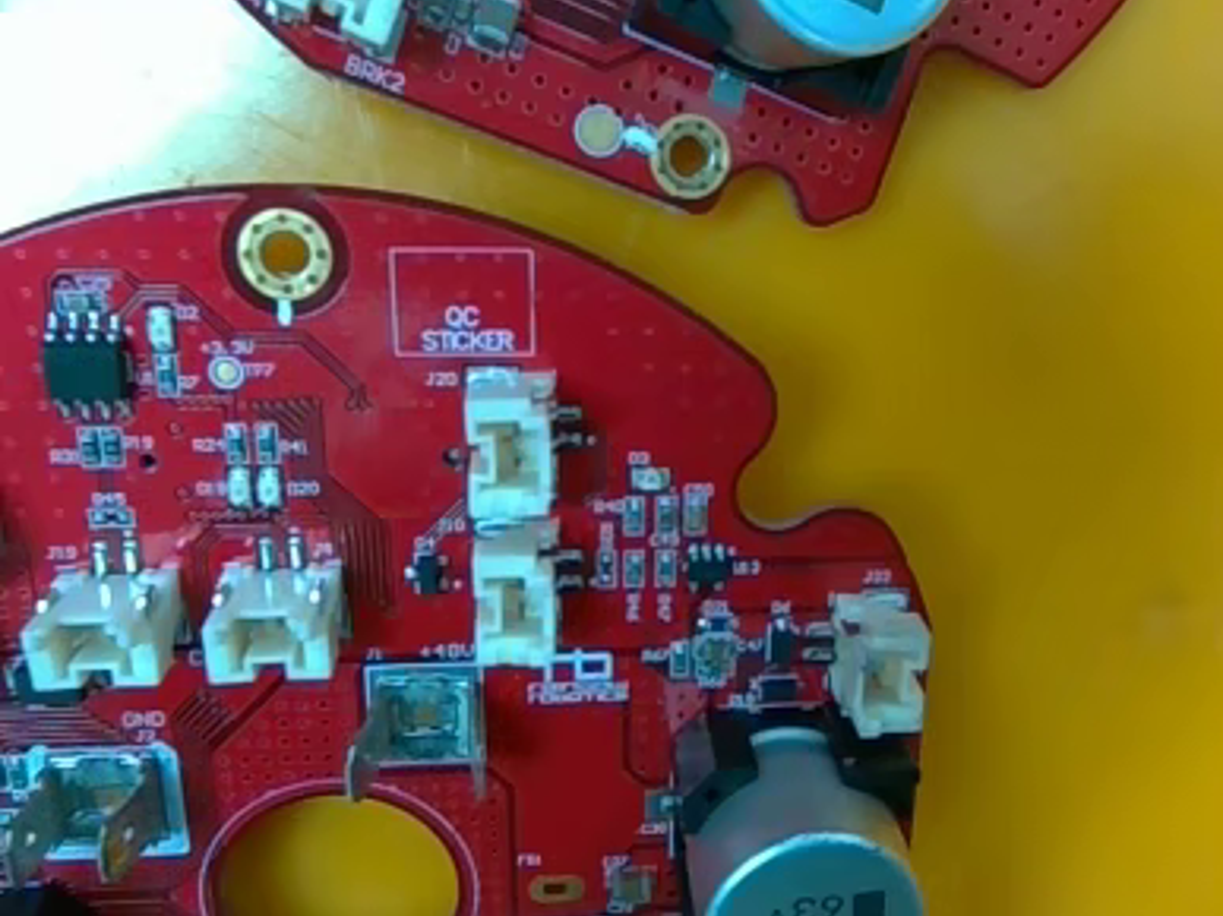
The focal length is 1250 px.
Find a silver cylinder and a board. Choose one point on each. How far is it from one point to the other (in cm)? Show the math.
Silver cylinder: pixel (791, 892), depth ≈ 8.2 cm
Board: pixel (298, 386), depth ≈ 8.4 cm
Gap across the image ≈ 4.7 cm
Depth gap = 8.4 - 8.2 = 0.2 cm
Total distance = sqrt(gap across the image^2 + depth gap^2) = sqrt(4.7^2 + 0.2^2) = 4.7 cm
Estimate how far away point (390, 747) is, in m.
0.09
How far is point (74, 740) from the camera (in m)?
0.09
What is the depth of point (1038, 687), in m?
0.11
